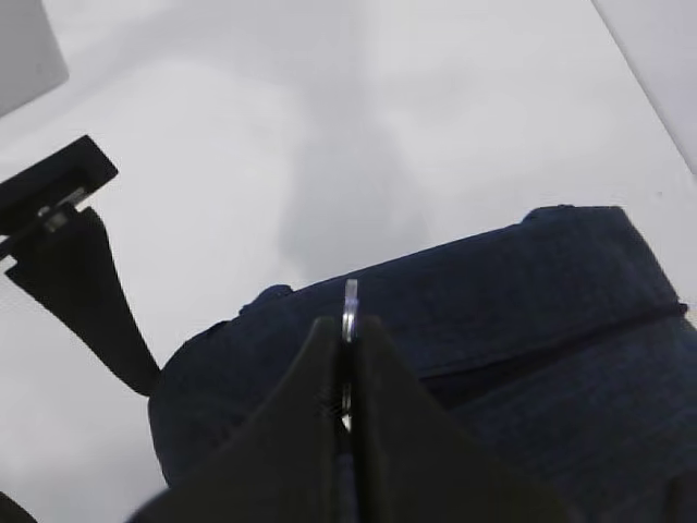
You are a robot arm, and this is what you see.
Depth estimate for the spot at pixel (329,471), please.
66 millimetres
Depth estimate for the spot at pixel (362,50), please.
543 millimetres
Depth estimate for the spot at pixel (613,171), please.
481 millimetres
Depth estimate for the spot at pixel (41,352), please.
370 millimetres
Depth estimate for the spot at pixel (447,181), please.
465 millimetres
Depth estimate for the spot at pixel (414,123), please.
496 millimetres
